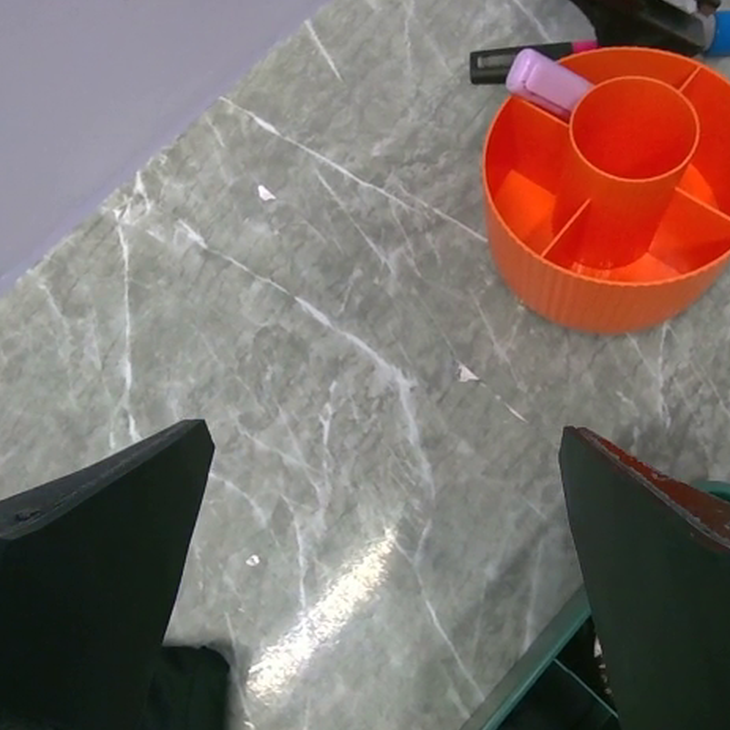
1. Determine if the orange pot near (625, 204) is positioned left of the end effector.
no
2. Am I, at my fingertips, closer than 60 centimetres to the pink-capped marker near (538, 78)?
yes
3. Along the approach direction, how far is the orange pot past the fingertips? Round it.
The orange pot is 18 centimetres ahead.
